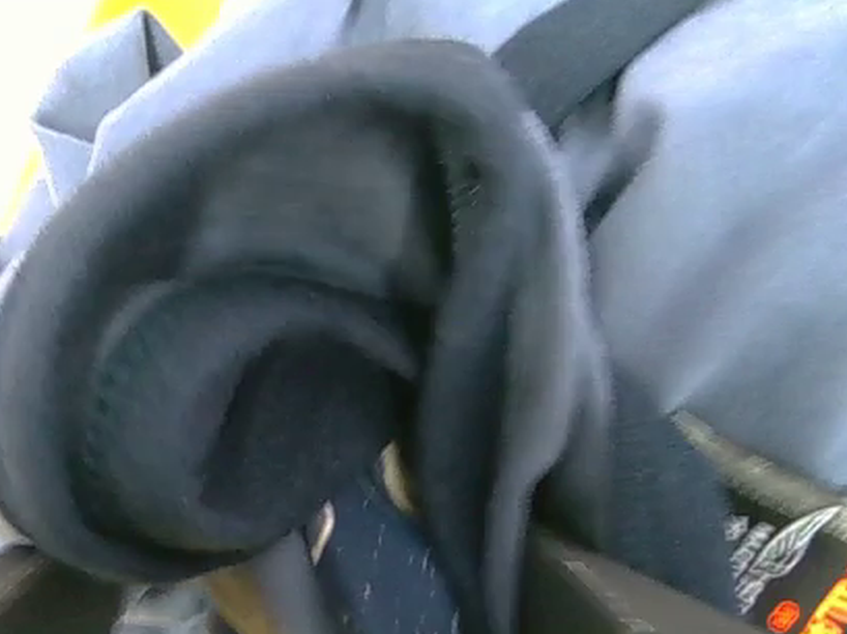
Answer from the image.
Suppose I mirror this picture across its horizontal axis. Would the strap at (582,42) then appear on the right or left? Right.
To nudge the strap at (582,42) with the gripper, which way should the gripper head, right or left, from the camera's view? Right.
